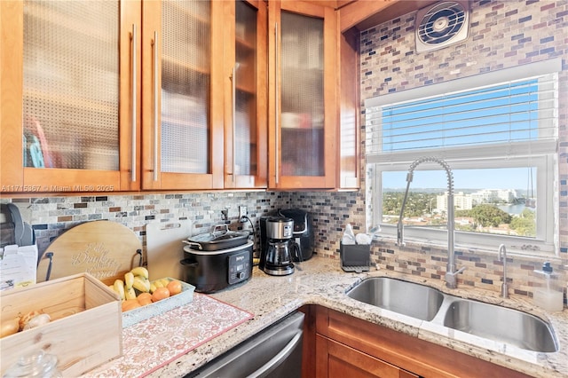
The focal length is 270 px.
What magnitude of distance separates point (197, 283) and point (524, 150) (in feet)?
5.34

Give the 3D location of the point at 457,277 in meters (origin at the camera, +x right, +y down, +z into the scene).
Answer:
(0.88, 0.45, 1.35)

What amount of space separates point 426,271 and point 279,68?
1367mm

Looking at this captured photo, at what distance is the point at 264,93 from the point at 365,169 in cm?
77

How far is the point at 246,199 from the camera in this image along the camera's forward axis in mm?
1773

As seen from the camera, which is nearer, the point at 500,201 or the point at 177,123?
the point at 177,123

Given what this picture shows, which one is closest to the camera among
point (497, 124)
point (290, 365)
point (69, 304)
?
point (69, 304)

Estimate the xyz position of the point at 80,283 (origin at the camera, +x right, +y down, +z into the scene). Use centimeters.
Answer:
(-71, 33, 92)

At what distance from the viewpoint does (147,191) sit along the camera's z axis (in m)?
1.01

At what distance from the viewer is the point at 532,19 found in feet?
3.86

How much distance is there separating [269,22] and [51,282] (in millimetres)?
1511

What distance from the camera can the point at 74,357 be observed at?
27.7 inches

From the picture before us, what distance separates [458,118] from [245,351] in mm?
1488

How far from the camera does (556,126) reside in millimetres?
1147

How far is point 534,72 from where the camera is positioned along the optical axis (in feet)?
3.86

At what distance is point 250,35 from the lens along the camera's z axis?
4.60 feet

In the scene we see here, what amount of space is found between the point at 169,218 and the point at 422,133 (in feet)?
4.83

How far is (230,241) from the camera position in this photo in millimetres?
1278

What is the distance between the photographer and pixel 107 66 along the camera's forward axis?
912mm

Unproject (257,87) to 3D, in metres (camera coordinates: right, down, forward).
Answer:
(-0.14, -0.54, 1.42)

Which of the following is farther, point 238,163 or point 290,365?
point 238,163

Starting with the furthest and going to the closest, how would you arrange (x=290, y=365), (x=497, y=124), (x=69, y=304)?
(x=497, y=124) → (x=290, y=365) → (x=69, y=304)

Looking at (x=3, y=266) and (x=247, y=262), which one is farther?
(x=247, y=262)
